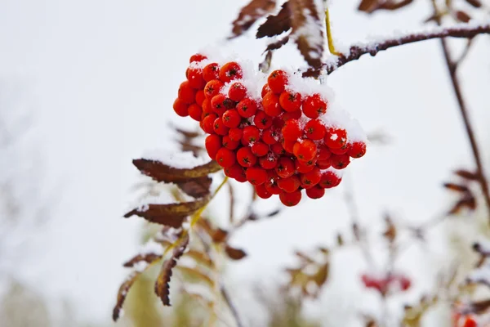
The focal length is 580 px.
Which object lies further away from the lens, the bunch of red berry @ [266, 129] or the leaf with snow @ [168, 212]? leaf with snow
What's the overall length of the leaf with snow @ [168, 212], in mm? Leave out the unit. 41
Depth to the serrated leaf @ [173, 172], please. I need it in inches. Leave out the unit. 10.8
